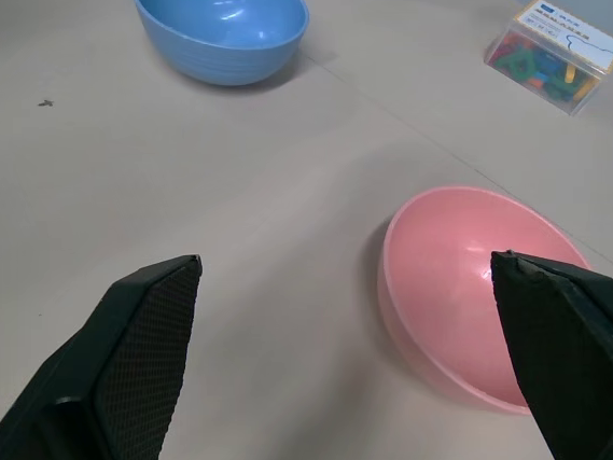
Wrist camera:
> what depth is the point at (307,244) at
[a] 57 centimetres
[b] 28 centimetres
b
> Which is nearest the camera out of the point at (303,446) and the point at (547,241)?
[a] the point at (547,241)
[b] the point at (303,446)
b
> Which one is farther, camera-wise: the point at (529,368) or the point at (433,151)?
[a] the point at (433,151)
[b] the point at (529,368)
a
> Would the point at (182,352) be more than 5 centimetres from the camera in this shot?
[a] No
[b] Yes
b
